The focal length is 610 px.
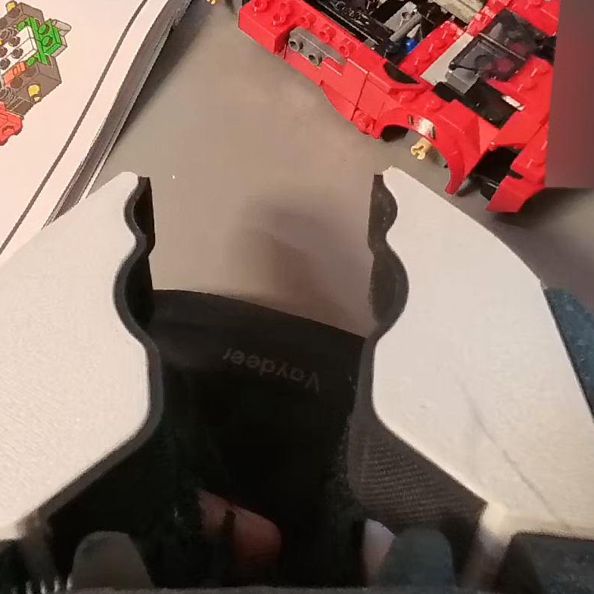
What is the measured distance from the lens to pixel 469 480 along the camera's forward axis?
0.070m

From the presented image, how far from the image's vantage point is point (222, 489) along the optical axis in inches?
5.52

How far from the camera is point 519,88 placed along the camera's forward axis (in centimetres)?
17.5

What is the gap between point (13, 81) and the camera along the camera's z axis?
17.7 centimetres

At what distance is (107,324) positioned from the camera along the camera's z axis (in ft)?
0.286

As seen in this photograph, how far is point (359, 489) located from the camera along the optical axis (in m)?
0.084

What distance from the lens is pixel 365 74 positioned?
17.1 centimetres

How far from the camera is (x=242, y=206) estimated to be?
0.599 ft

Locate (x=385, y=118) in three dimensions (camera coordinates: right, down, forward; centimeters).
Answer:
(2.6, -5.5, 18.0)

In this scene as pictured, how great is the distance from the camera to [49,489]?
0.068 meters
